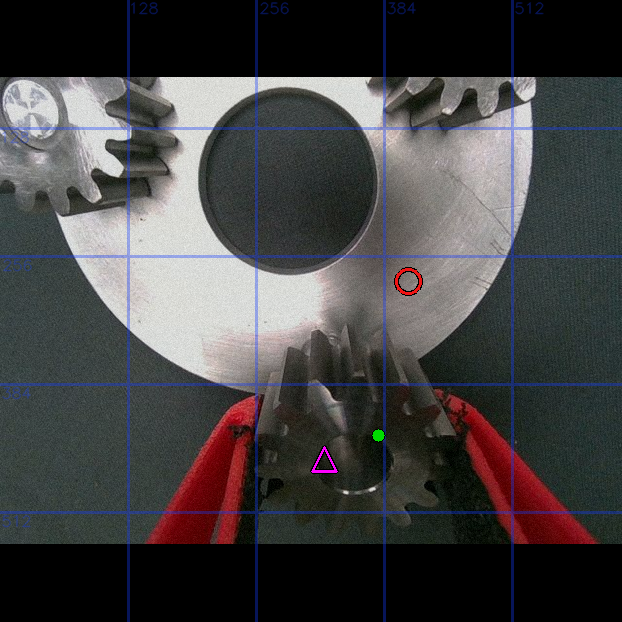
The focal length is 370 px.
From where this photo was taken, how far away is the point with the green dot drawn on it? 7.5 cm.
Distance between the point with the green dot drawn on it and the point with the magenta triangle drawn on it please 1.4 cm.
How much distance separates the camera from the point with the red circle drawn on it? 11.5 cm.
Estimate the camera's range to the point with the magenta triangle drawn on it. 8.0 cm.
